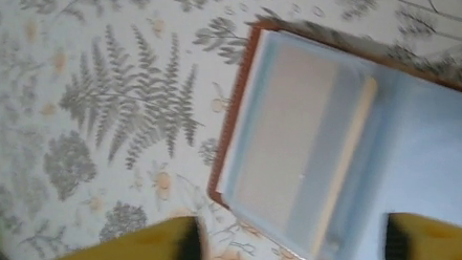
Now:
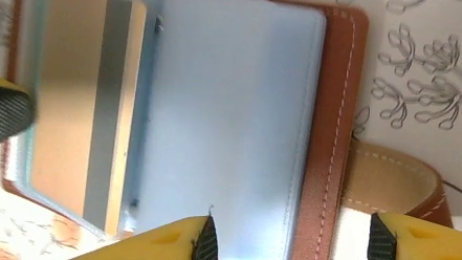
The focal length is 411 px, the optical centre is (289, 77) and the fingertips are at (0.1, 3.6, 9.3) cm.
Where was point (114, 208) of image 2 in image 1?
[317, 235]
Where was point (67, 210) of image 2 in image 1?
[269, 225]
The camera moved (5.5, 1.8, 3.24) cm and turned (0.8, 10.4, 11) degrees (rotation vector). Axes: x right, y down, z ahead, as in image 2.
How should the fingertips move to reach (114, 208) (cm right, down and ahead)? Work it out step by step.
In image 1: (317, 235)
Lens distortion: small
With the camera's turn undone = (317, 235) rotated by (-0.8, -10.4, -11) degrees = (273, 240)
Parallax in x = 273 - 114 = 159 px
Pixels from centre = 273 - 289 = -16 px
Depth = (focal length * move right - pixels from centre * move ahead) / parallax = (411 * 5.5 - (-16) * 3.24) / 159 = (2260.5 - (-51.84)) / 159 = 2312.34 / 159 = 14.5 cm
Right of the camera = (x - centre x) * depth / focal length = (114 - 289) * 14.5 / 411 = -6.2 cm
Down from the camera = (y - centre y) * depth / focal length = (208 - 77) * 14.5 / 411 = 4.6 cm
Offset = (right, down, depth) - fingertips = (-6.2, 4.6, 14.5) - (0.1, 3.6, 9.3) = (-6.3, 1.0, 5.2) cm
Would the fingertips close on that exact spot? no
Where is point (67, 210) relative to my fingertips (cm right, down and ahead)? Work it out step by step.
In image 1: (269, 225)
Lens distortion: small
With the camera's turn undone = (269, 225) rotated by (-0.8, -10.4, -11) degrees = (223, 243)
Parallax in x = 223 - 67 = 156 px
Pixels from centre = 223 - 289 = -66 px
Depth = (focal length * move right - pixels from centre * move ahead) / parallax = (411 * 5.5 - (-66) * 3.24) / 156 = (2260.5 - (-213.84)) / 156 = 2474.34 / 156 = 15.9 cm
Right of the camera = (x - centre x) * depth / focal length = (67 - 289) * 15.9 / 411 = -8.6 cm
Down from the camera = (y - centre y) * depth / focal length = (210 - 77) * 15.9 / 411 = 5.1 cm
Offset = (right, down, depth) - fingertips = (-8.6, 5.1, 15.9) - (0.1, 3.6, 9.3) = (-8.7, 1.5, 6.6) cm
Would the fingertips close on that exact spot? no
